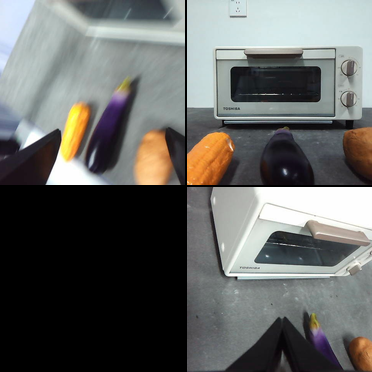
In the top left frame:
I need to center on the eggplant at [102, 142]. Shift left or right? left
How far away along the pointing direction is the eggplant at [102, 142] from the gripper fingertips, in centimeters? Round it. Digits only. 16
